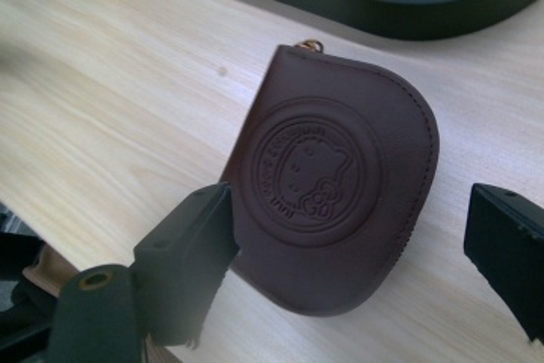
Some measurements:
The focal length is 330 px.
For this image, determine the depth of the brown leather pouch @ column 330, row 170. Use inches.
5.3 inches

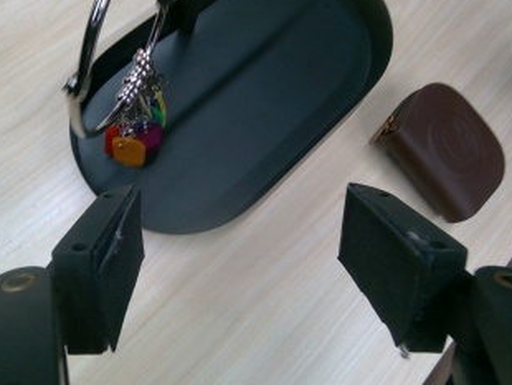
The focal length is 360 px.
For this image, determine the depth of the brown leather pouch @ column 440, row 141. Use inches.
11.3 inches

